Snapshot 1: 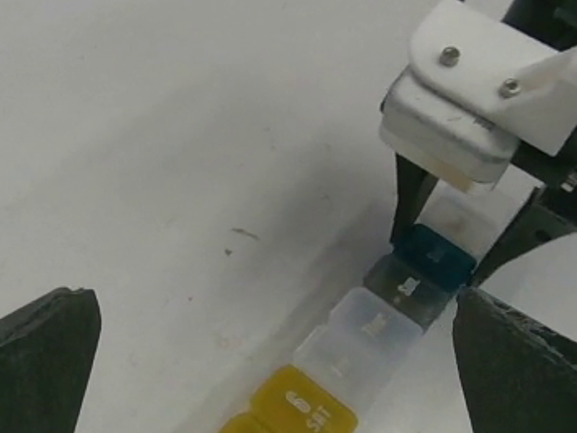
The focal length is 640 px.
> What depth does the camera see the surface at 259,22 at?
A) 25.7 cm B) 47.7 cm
B) 47.7 cm
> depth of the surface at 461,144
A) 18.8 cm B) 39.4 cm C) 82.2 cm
A) 18.8 cm
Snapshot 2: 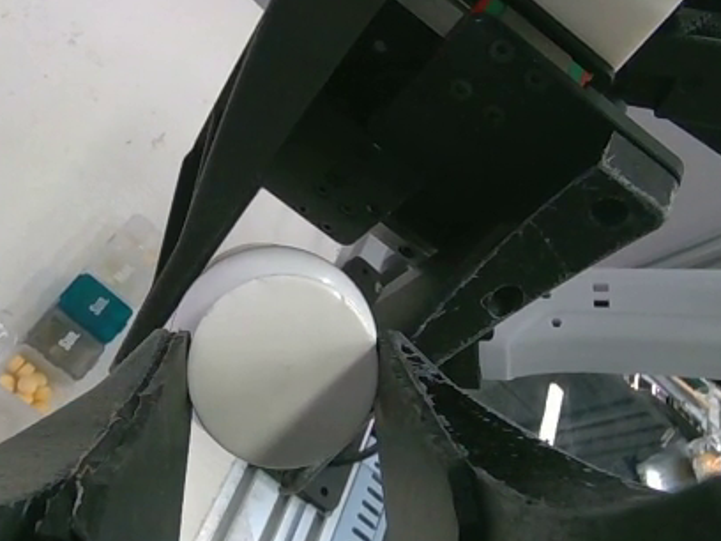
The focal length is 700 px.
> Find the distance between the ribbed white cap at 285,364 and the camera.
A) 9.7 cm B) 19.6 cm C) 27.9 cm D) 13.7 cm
D) 13.7 cm
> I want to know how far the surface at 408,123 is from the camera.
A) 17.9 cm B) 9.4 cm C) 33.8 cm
A) 17.9 cm
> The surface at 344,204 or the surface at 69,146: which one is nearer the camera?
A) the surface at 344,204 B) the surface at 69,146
A) the surface at 344,204
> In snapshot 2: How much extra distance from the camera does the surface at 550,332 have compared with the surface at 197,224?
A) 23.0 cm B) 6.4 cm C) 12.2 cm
A) 23.0 cm
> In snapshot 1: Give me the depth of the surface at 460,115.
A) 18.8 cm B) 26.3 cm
A) 18.8 cm
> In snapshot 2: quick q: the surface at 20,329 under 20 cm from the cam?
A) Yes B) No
B) No
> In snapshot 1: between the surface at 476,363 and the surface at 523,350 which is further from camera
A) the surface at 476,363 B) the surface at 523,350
A) the surface at 476,363
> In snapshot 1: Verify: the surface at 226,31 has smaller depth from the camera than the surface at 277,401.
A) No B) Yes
A) No
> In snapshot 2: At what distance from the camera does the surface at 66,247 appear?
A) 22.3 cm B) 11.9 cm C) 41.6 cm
C) 41.6 cm
